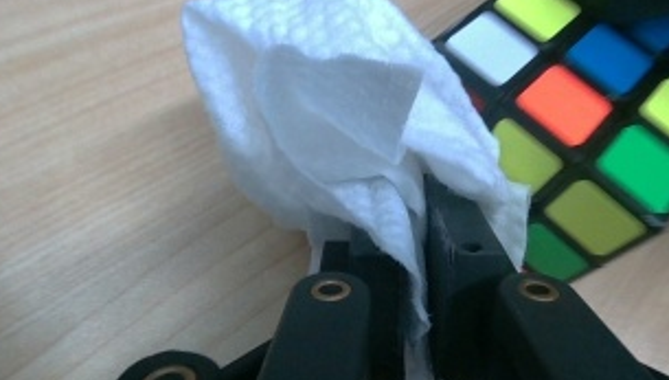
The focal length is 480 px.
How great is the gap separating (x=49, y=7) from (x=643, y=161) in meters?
0.175

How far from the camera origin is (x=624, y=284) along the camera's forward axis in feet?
0.444

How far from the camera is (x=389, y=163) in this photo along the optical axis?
0.267 feet

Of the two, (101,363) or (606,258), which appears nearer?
(606,258)

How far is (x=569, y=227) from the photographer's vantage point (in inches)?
3.67

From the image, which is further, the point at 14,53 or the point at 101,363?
the point at 14,53

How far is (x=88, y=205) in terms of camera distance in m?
0.130

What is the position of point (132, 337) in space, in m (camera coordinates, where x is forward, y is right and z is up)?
(0.116, -0.048, -0.035)

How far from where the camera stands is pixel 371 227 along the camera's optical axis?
80mm

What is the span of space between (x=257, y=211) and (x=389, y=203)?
2.42 inches

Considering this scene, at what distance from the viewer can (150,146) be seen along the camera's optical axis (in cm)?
14.0

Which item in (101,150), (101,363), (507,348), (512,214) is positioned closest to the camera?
(507,348)

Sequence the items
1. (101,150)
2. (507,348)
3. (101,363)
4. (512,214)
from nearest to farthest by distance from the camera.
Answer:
(507,348), (512,214), (101,363), (101,150)

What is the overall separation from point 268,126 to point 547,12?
0.066m

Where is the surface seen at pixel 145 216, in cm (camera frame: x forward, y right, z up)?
(13.0, -5.0, -0.7)

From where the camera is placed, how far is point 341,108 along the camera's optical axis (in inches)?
3.08

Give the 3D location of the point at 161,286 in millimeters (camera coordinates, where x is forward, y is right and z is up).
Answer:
(122, -44, -24)

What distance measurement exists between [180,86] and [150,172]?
0.101 ft

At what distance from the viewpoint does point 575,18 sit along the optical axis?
0.100 m

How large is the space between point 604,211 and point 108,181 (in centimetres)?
12.2

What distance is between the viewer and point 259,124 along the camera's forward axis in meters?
0.084

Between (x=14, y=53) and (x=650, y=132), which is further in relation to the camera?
(x=14, y=53)

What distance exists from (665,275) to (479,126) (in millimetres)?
100
